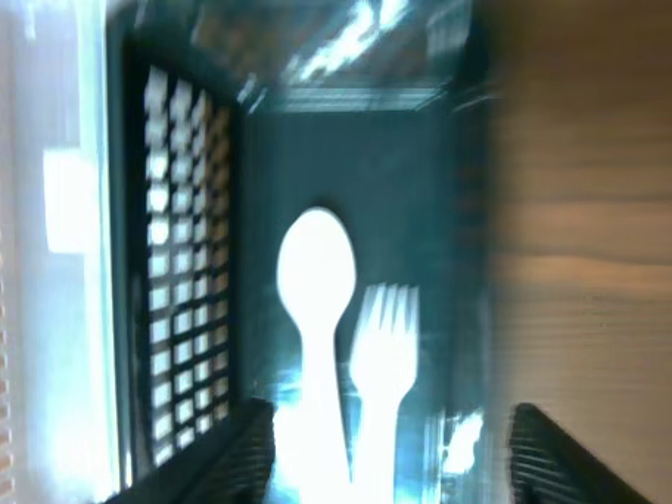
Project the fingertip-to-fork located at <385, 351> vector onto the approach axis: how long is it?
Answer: About 4.9 inches along the axis.
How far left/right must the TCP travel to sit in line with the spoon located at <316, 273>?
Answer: Best guess: 1.4 inches left.
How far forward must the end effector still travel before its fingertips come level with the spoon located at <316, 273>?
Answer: The spoon located at <316, 273>: 5.2 inches.
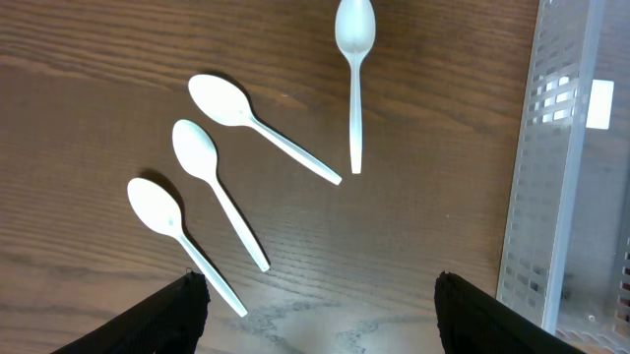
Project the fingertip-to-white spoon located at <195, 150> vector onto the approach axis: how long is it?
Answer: About 8.5 inches along the axis.
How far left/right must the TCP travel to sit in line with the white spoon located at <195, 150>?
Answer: Best guess: 4.6 inches left.
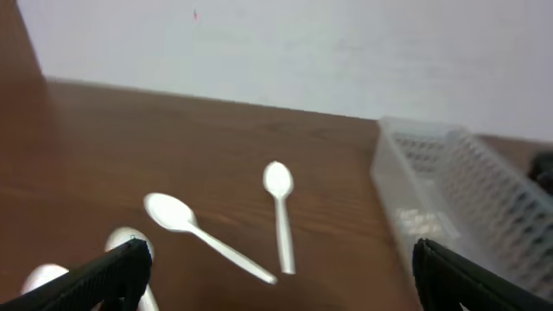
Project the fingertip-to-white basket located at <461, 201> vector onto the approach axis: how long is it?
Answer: About 9.9 inches along the axis.
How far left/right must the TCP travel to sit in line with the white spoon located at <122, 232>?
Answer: Best guess: 6.5 inches left.
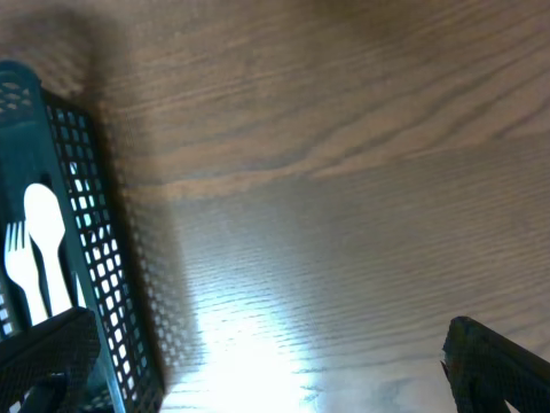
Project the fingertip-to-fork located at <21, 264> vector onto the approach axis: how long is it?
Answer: About 7.4 inches along the axis.
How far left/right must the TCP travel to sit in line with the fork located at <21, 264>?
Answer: Best guess: 8.2 inches left.
